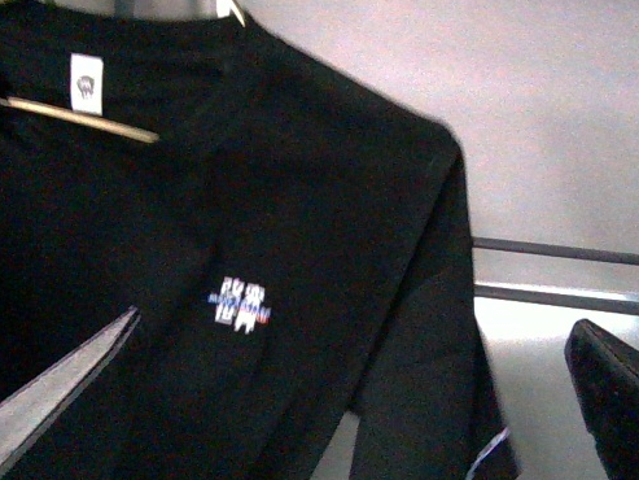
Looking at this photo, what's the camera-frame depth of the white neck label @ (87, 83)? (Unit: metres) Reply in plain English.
The white neck label @ (87, 83) has a depth from the camera of 0.286m.
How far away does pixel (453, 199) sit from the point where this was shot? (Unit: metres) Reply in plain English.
From the lens, pixel (453, 199) is about 0.300m away.
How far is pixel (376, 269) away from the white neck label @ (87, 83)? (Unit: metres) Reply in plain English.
A string stretched from pixel (376, 269) to the white neck label @ (87, 83) would measure 0.195m.
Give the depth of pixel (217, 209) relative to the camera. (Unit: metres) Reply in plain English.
Measured from the camera, pixel (217, 209) is 0.293m away.
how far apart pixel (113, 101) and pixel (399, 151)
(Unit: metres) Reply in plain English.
The actual distance between pixel (113, 101) and pixel (399, 151) is close to 0.164m.
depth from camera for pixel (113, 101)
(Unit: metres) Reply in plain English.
The distance between the lens and pixel (113, 101) is 0.287m.
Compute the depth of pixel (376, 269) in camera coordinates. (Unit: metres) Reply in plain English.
The camera sees pixel (376, 269) at a depth of 0.301m.
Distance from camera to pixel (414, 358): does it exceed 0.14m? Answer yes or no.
Yes
